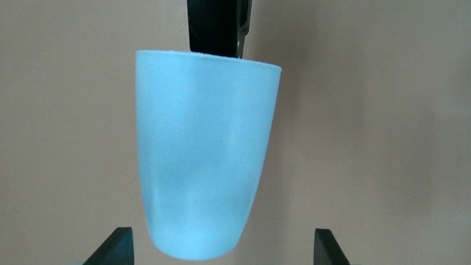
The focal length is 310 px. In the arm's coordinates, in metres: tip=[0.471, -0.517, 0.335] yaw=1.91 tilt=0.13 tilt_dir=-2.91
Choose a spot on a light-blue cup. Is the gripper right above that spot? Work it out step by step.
Light-blue cup: at (205, 107)
Spot straight below the gripper: (223, 247)
Offset right in the image ≈ -0.006 m
Offset up in the image ≈ 0.072 m
Image right, in the arm's axes = (cos(yaw), sin(yaw)) = (cos(1.91), sin(1.91)) = (-0.333, 0.943)
Image up, in the arm's axes = (-sin(yaw), cos(yaw)) = (-0.943, -0.333)
Move = offset right × image right + offset up × image up = -0.006 × (-0.333, 0.943) + 0.072 × (-0.943, -0.333) = (-0.066, -0.030) m
New position = tip + move = (0.471, -0.517) + (-0.066, -0.030) = (0.405, -0.547) m
Length of the move = √((-0.066)² + (-0.030)²) = 0.072 m
Lined up (within 0.02 m)? 0.072 ≥ 0.02, so no
